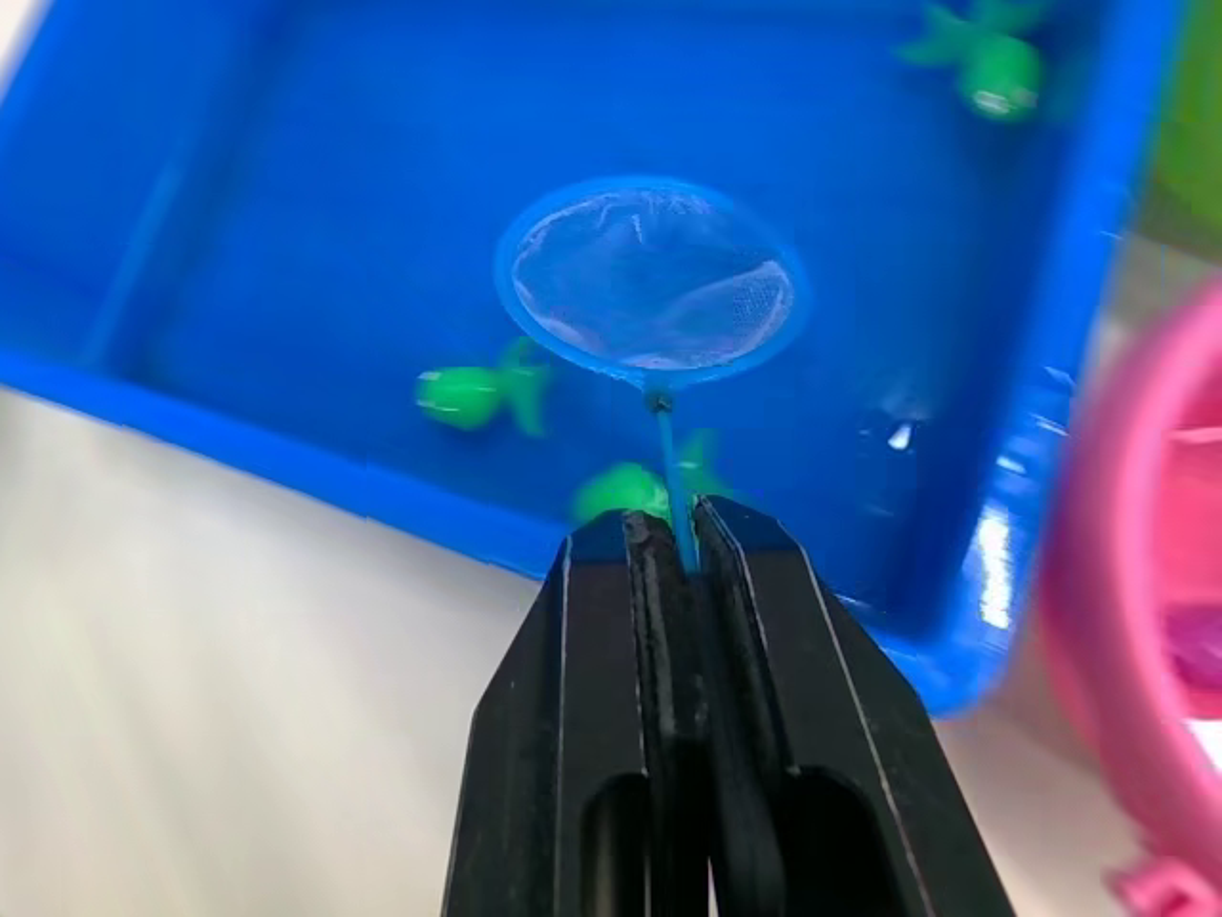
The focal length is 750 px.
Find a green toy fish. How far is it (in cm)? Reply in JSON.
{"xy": [999, 65], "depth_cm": 18.5}
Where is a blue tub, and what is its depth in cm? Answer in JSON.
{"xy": [260, 195], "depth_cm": 26.4}
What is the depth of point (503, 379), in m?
0.21
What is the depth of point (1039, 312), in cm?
13.2
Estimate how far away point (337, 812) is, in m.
0.22
